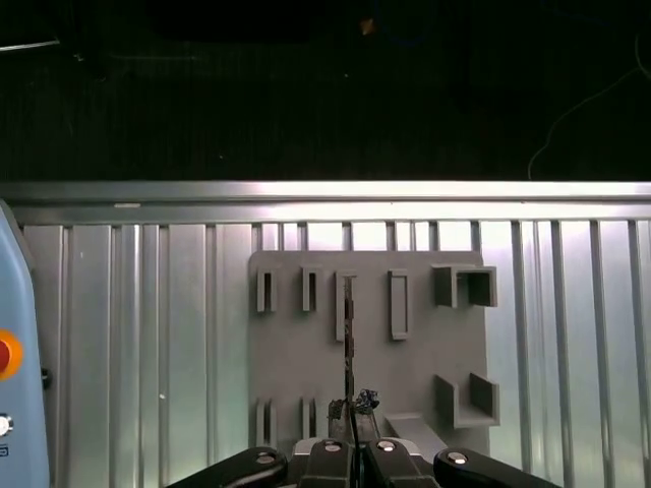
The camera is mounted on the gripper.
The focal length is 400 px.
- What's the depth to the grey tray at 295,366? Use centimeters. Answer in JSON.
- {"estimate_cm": 34.2}
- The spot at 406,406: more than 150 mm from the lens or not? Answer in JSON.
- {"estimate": true}
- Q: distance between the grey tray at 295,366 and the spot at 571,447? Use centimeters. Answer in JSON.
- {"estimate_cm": 26.5}
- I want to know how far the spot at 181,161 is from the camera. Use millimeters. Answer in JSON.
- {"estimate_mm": 1143}
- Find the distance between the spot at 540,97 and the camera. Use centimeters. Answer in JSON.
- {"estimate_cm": 127.0}
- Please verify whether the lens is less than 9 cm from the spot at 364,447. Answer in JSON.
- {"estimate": false}
